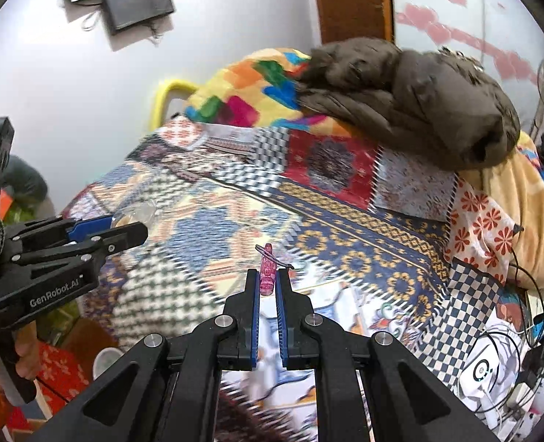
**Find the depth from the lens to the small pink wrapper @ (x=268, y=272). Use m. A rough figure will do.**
The camera is 0.14m from the small pink wrapper @ (x=268, y=272).

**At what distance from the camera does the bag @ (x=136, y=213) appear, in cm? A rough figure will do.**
Its depth is about 43cm.

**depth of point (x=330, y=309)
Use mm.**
I'd say 257mm.

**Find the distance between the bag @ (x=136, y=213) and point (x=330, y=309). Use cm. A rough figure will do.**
It comes to 43cm.

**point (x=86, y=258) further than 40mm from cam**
yes

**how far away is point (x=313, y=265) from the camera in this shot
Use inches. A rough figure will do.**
I'd say 12in.

